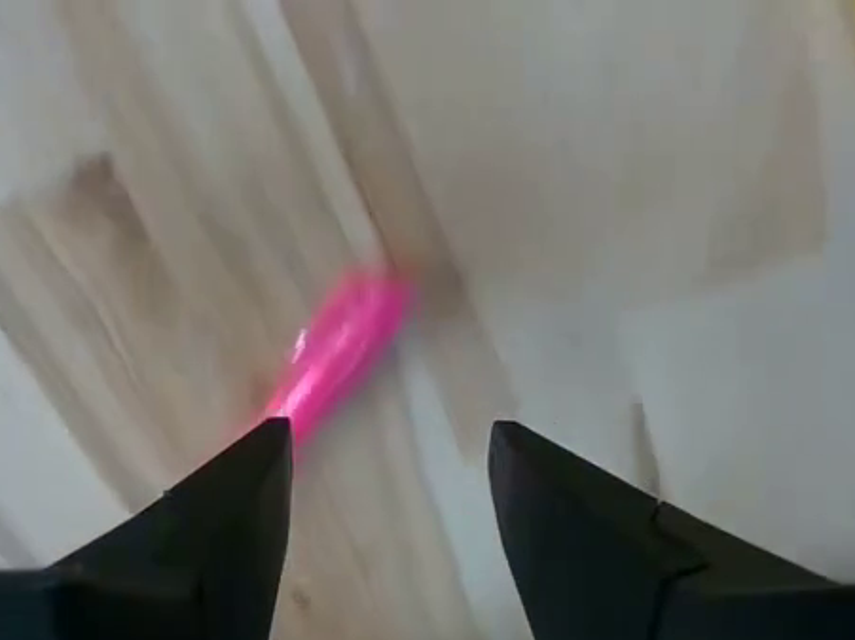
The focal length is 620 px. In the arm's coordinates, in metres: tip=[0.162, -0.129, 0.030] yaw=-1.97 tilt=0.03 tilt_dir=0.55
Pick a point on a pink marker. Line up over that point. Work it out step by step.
Pink marker: at (338, 351)
Spot straight below the gripper: (394, 380)
Error right in the picture ≈ -0.012 m
Error up in the picture ≈ 0.008 m
Picture right, in the arm's axes = (cos(yaw), sin(yaw)) = (cos(-1.97), sin(-1.97)) = (-0.389, -0.921)
Picture up, in the arm's axes = (-sin(yaw), cos(yaw)) = (0.921, -0.389)
Move = error right · picture right + error up · picture up = -0.012 · (-0.389, -0.921) + 0.008 · (0.921, -0.389) = (0.012, 0.008) m
Target = tip + move = (0.162, -0.129) + (0.012, 0.008) = (0.174, -0.121) m
Distance to move = √(0.012² + 0.008²) = 0.014 m
Lined up before moving (within 0.02 m)? 0.014 < 0.02, so yes
